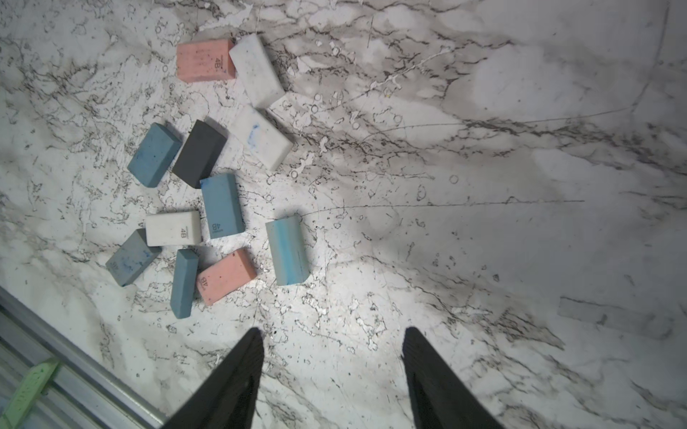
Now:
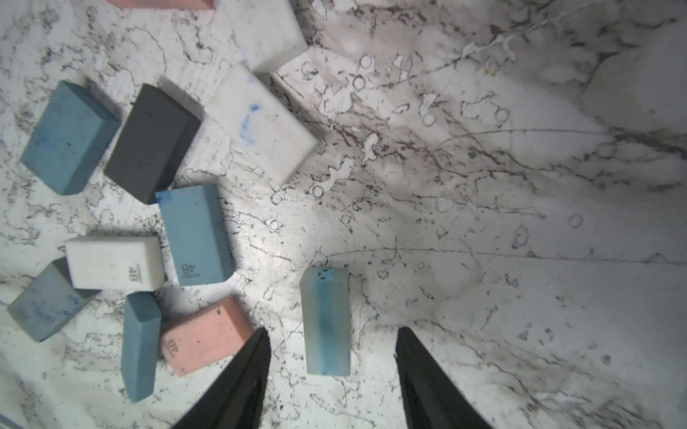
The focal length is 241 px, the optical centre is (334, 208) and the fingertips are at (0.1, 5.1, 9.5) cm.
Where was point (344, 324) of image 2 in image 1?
[295, 247]
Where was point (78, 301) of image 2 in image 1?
[149, 254]
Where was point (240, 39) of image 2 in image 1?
[248, 92]
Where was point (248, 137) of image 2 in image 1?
[252, 143]
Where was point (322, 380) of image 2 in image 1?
[302, 307]
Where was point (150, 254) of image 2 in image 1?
[194, 221]
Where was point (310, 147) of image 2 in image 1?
[287, 146]
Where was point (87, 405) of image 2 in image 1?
[144, 340]
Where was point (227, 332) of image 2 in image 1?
[238, 268]
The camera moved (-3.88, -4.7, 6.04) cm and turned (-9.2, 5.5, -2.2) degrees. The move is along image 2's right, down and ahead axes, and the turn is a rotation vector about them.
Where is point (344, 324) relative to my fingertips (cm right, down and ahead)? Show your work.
Same point in image 1: (295, 247)
Lens distortion: small
With the camera's turn undone = (295, 247) rotated by (9.2, -5.5, 2.2) degrees = (271, 206)
Disparity in y = 206 - 324 = -118 px
Pixels from centre = 206 - 208 = -2 px
Depth = (focal length * move down - pixels from centre * move ahead) / disparity = (241 * (-4.7) - (-2) * 6.04) / (-118) = (-1132.7 - (-12.08)) / (-118) = -1120.62 / (-118) = 9.5 cm
Right of the camera ≈ 0.4 cm
Down from the camera ≈ 4.3 cm
From the fingertips = (right, down, depth) - fingertips = (0.4, 4.3, 9.5) - (0.1, 5.1, 9.5) = (0.3, -0.8, 0.0) cm
Would the fingertips close on that exact spot? yes
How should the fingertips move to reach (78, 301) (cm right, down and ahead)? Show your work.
Same point in image 1: (149, 254)
Lens distortion: small
With the camera's turn undone = (149, 254) rotated by (9.2, -5.5, 2.2) degrees = (112, 209)
Disparity in y = 209 - 301 = -92 px
Pixels from centre = 209 - 208 = 1 px
Depth = (focal length * move down - pixels from centre * move ahead) / disparity = (241 * (-4.7) - 1 * 6.04) / (-92) = (-1132.7 - 6.04) / (-92) = -1138.74 / (-92) = 12.4 cm
Right of the camera ≈ -13.2 cm
Down from the camera ≈ 4.5 cm
From the fingertips = (right, down, depth) - fingertips = (-13.2, 4.5, 12.4) - (0.1, 5.1, 9.5) = (-13.3, -0.6, 2.9) cm
Would the fingertips close on that exact spot? no
